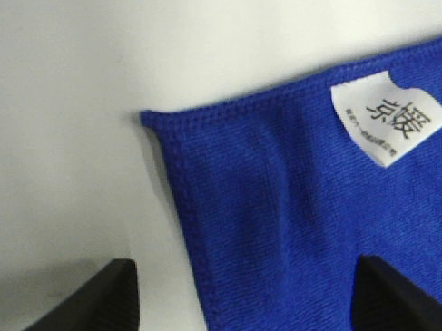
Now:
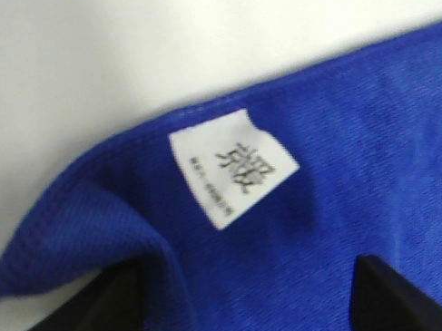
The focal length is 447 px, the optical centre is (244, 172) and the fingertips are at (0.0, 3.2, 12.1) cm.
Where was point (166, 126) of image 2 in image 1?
[329, 80]
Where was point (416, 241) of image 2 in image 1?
out of view
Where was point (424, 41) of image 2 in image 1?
out of view
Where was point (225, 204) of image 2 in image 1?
[388, 146]
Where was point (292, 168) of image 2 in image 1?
out of view
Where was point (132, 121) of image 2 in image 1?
[299, 74]
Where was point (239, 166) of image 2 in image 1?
[395, 116]
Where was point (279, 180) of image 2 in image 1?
[435, 129]
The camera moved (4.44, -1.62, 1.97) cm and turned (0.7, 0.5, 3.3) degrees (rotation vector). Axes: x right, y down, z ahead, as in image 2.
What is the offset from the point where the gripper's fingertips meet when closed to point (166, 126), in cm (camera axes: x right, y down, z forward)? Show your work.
Same point in image 1: (329, 80)
Lens distortion: small
With the camera's turn undone = (329, 80) rotated by (-0.7, -0.5, -3.3) degrees = (320, 81)
Shift in x = 320 - 166 = 154 px
Pixels from centre = 320 - 244 = 76 px
Depth = (focal length · move right - pixels from centre · move ahead) / shift = (447 · 4.44 - 76 · 1.97) / 154 = (1984.68 - 149.72) / 154 = 1834.96 / 154 = 11.9 cm
Right of the camera = (x - centre x) · depth / focal length = (166 - 244) · 11.9 / 447 = -2.1 cm
Down from the camera = (y - centre y) · depth / focal length = (126 - 172) · 11.9 / 447 = -1.2 cm
From the fingertips = (right, down, depth) - fingertips = (-2.1, -1.2, 11.9) - (0.0, 3.2, 12.1) = (-2.1, -4.4, -0.2) cm
Between the fingers? no
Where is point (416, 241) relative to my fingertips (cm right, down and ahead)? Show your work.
Same point in image 1: out of view, so can't triangulate
Depth by eye ≈ 16.2 cm
Right of the camera = (x - centre x) · depth / focal length = (416 - 244) · 16.2 / 447 = 6.2 cm
Down from the camera = (y - centre y) · depth / focal length = (241 - 172) · 16.2 / 447 = 2.5 cm
From the fingertips = (right, down, depth) - fingertips = (6.2, 2.5, 16.2) - (0.0, 3.2, 12.1) = (6.2, -0.7, 4.1) cm
Between the fingers? no
